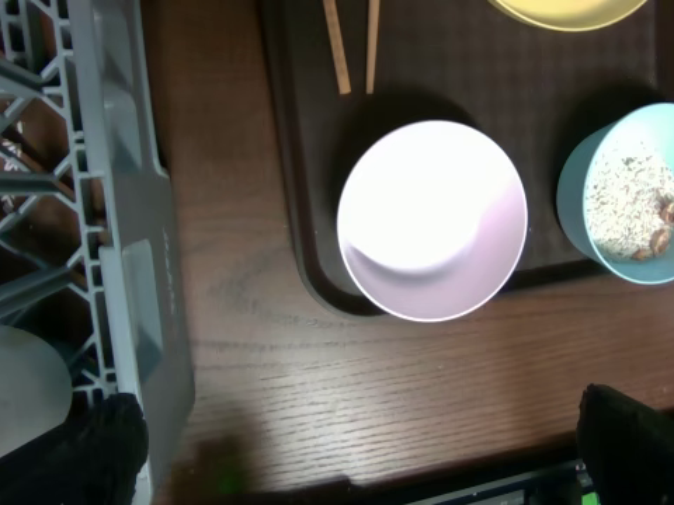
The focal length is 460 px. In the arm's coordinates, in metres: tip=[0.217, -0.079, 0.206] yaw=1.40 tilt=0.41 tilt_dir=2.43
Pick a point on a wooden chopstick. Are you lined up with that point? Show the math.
Wooden chopstick: at (346, 86)
Spot straight below the gripper: (281, 267)
Error right in the picture ≈ 0.040 m
Error up in the picture ≈ 0.119 m
Picture right, in the arm's axes = (cos(yaw), sin(yaw)) = (cos(1.40), sin(1.40)) = (0.170, 0.985)
Picture up, in the arm's axes = (-sin(yaw), cos(yaw)) = (-0.985, 0.170)
Move = error right · picture right + error up · picture up = 0.040 · (0.170, 0.985) + 0.119 · (-0.985, 0.170) = (-0.110, 0.060) m
New position = tip + move = (0.217, -0.079) + (-0.110, 0.060) = (0.107, -0.019) m
Distance to move = √((-0.110)² + 0.060²) = 0.125 m
Lined up (within 0.02 m)? 0.125 ≥ 0.02, so no
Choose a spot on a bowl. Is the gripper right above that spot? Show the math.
Bowl: at (430, 225)
Spot straight below the gripper: (281, 267)
Error right in the picture ≈ 0.101 m
Error up in the picture ≈ 0.029 m
Picture right, in the arm's axes = (cos(yaw), sin(yaw)) = (cos(1.40), sin(1.40)) = (0.170, 0.985)
Picture up, in the arm's axes = (-sin(yaw), cos(yaw)) = (-0.985, 0.170)
Move = error right · picture right + error up · picture up = 0.101 · (0.170, 0.985) + 0.029 · (-0.985, 0.170) = (-0.011, 0.104) m
New position = tip + move = (0.217, -0.079) + (-0.011, 0.104) = (0.206, 0.025) m
Distance to move = √((-0.011)² + 0.104²) = 0.105 m
Lined up (within 0.02 m)? 0.105 ≥ 0.02, so no
